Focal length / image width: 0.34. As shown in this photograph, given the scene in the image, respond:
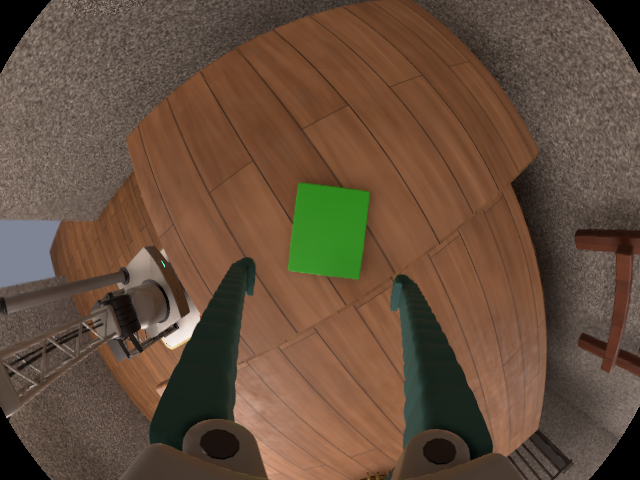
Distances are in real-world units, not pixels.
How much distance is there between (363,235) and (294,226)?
0.123m

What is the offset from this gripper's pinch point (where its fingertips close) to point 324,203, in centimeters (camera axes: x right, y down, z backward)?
(0.2, -12.4, -8.0)

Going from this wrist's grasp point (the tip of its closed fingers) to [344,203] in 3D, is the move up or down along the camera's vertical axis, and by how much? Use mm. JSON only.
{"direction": "up", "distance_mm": 124}

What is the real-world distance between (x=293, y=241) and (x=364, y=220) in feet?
0.429

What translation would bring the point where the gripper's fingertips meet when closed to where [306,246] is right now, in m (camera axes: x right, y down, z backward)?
(-0.029, -0.049, -0.084)

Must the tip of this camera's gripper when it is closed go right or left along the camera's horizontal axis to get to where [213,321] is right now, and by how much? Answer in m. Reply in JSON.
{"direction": "left", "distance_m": 0.064}

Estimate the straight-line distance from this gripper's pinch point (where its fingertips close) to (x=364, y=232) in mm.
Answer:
132

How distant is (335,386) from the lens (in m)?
0.503

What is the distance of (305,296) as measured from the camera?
1.287 ft

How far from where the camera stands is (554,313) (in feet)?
3.658

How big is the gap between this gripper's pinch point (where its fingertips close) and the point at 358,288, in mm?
118

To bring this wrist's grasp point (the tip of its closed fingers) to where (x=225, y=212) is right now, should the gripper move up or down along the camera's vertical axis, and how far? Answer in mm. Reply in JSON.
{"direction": "up", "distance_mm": 113}

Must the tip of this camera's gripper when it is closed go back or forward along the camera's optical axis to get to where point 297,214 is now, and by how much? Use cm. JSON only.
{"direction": "forward", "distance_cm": 8.1}

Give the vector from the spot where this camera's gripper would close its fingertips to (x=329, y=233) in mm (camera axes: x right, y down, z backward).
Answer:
(11, -71, -82)

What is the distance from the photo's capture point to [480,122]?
1.218 feet

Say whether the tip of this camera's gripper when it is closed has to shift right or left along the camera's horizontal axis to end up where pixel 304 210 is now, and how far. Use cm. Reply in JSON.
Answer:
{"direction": "left", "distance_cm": 3.3}

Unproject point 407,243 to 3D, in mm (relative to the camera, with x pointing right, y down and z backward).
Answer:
(164, 7, -386)

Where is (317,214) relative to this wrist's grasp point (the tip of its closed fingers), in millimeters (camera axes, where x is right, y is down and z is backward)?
(-10, -105, -81)

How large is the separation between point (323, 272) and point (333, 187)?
151 mm

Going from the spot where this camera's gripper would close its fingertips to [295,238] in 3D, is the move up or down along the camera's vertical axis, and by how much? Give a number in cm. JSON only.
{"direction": "up", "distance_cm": 6.3}
